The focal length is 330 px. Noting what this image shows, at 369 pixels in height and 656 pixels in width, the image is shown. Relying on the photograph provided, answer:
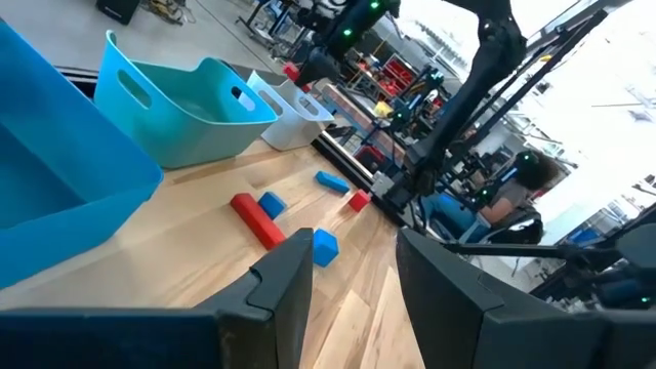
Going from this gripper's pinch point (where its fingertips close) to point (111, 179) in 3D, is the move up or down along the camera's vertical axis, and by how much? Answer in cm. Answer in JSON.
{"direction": "up", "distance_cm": 2.5}

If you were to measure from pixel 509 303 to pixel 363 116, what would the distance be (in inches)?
68.80

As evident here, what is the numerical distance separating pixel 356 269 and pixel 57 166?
13.85 inches

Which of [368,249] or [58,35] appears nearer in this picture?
[368,249]

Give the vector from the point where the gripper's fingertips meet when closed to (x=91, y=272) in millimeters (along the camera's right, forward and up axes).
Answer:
(-172, 114, -38)

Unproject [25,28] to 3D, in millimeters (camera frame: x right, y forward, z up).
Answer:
(-1744, 1884, 912)

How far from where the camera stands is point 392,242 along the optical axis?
63.9 centimetres

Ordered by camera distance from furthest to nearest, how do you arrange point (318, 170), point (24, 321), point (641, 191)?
1. point (641, 191)
2. point (318, 170)
3. point (24, 321)

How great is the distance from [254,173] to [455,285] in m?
0.433

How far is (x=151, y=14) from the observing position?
132.81 inches

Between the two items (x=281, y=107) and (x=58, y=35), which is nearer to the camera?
(x=281, y=107)

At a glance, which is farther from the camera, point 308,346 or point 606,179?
point 606,179

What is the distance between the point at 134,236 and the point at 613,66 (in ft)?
16.376

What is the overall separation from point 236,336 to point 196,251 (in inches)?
11.36

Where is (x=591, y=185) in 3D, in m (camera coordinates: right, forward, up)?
(3.130, 3.930, 0.033)

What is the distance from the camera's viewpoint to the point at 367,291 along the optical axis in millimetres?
443

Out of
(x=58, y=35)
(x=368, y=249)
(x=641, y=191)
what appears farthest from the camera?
(x=641, y=191)

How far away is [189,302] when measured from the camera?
25.4 centimetres

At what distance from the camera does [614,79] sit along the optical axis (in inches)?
146.78

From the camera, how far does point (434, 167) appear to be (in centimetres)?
70.3

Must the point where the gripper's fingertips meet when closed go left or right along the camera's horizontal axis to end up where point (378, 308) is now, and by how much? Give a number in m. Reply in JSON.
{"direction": "right", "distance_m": 0.053}

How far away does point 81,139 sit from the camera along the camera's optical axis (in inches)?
9.87

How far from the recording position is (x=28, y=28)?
1898 millimetres

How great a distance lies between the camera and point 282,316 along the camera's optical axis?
60 mm

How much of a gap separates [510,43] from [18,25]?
255.1cm

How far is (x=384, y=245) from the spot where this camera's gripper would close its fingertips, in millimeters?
508

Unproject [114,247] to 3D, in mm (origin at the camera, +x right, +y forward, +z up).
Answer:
(-163, 248, -45)
